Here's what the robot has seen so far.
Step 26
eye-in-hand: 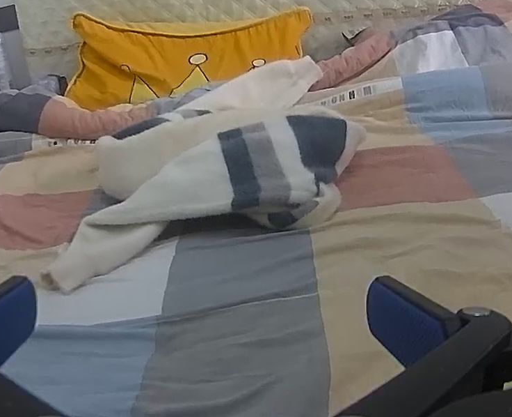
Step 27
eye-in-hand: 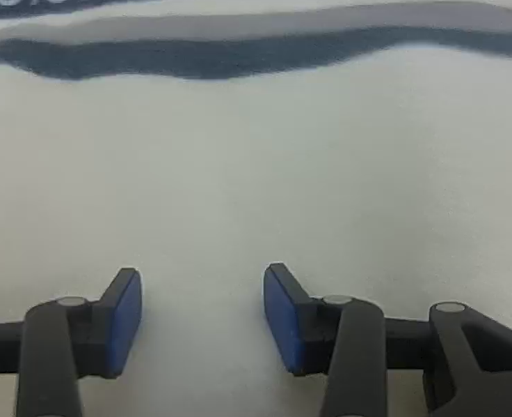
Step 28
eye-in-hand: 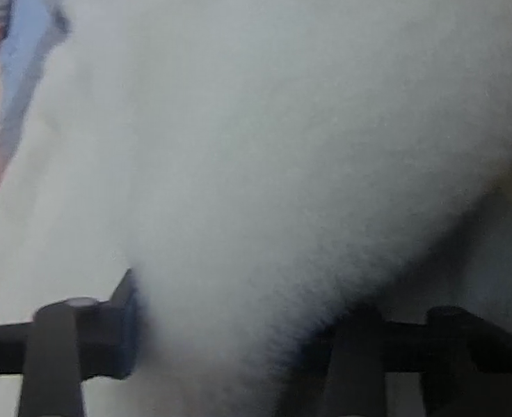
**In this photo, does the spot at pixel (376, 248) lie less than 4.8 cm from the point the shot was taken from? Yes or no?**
no

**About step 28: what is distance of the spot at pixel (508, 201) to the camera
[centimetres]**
Roughly 12.3 cm.

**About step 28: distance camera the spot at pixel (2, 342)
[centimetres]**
8.3 cm or so.

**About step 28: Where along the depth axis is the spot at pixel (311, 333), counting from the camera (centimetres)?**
About 9.7 cm.

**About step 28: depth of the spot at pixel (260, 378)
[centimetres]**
Somewhere near 10.0 cm.

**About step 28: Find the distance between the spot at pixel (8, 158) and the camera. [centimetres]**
The depth is 52.8 cm.

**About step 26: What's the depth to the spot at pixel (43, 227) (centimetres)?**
About 73.6 cm from the camera.

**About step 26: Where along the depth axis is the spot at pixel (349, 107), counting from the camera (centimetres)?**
I'd say 98.1 cm.

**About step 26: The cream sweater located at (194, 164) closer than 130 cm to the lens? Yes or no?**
yes

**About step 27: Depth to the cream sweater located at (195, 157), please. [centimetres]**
Looks like 20.3 cm.

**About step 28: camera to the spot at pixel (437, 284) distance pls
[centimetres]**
Approximately 13.2 cm.

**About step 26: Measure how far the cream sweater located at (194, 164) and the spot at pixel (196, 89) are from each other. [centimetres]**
They're about 51.4 cm apart.

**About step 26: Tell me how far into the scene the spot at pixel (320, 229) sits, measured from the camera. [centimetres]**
Estimated at 63.3 cm.

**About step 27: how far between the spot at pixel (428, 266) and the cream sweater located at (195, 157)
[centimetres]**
Around 10.0 cm, point to point.

